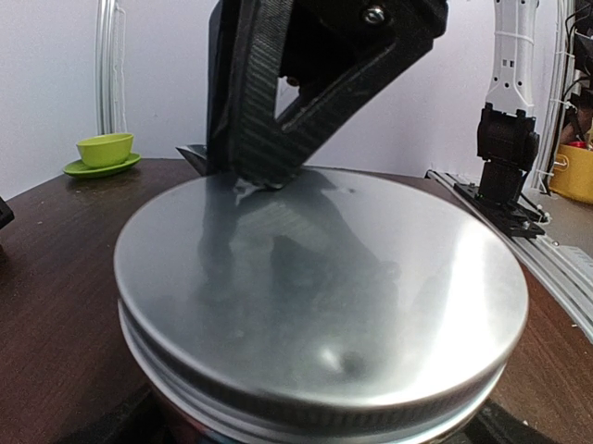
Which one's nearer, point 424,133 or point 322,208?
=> Point 322,208 is closest.
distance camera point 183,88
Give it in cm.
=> Estimated at 58.4 cm.
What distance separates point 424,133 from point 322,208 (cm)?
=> Roughly 59.1 cm.
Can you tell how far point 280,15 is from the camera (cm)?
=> Its depth is about 6.8 cm.
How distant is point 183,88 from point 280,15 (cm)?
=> approx 62.6 cm
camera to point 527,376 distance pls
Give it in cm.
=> 13.9 cm.
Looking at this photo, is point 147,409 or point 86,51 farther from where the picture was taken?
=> Point 86,51, it's more distant.
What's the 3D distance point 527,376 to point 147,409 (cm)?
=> Close to 19.4 cm.
